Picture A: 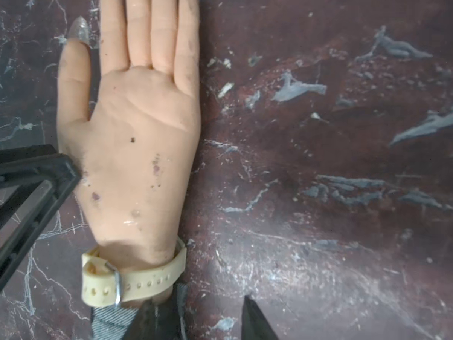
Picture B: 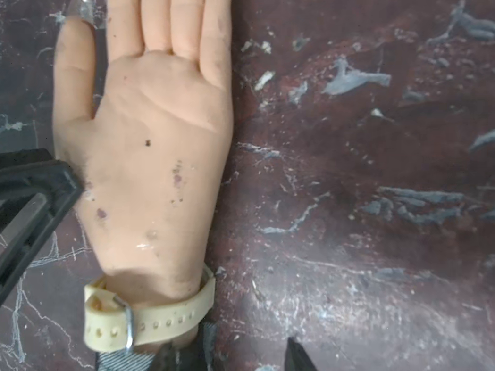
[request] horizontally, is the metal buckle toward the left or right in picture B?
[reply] left
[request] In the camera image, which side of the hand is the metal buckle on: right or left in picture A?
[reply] left
